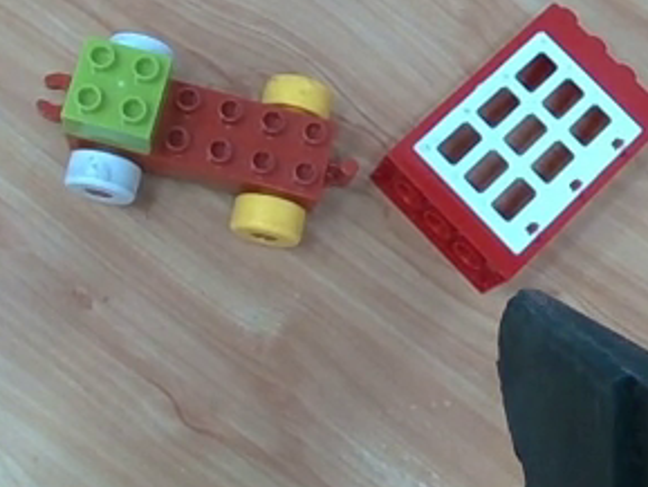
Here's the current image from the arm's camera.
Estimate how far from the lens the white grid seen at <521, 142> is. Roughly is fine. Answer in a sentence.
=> It's 14 inches away.
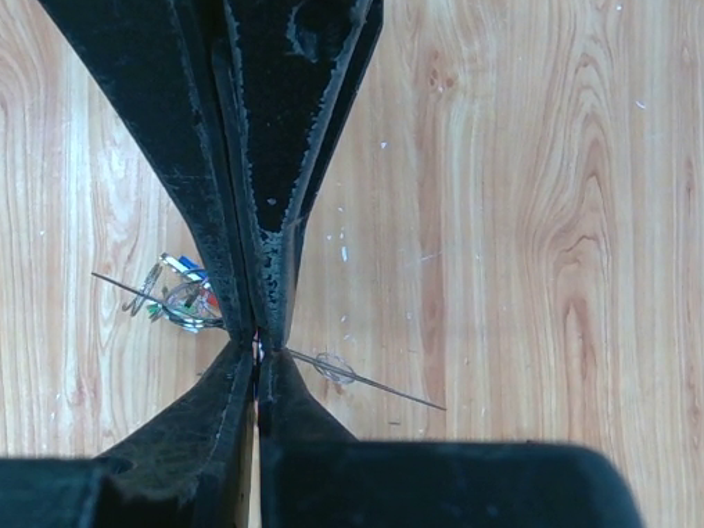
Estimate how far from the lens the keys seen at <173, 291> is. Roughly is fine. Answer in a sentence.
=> It's 13 inches away.
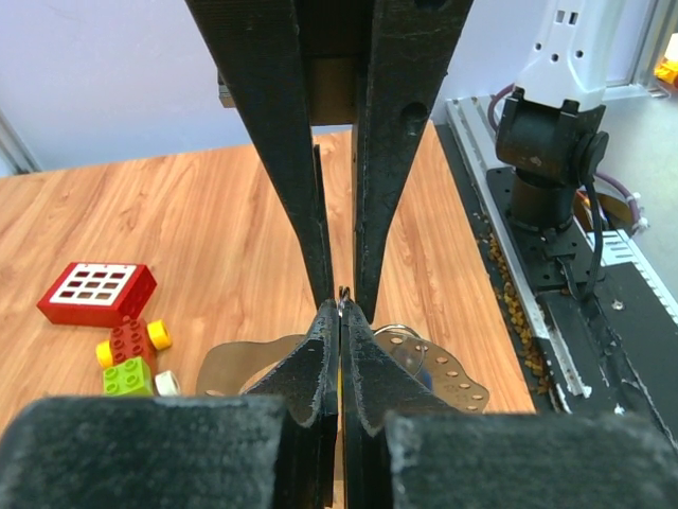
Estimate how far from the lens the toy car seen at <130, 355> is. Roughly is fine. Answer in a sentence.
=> It's 16 inches away.
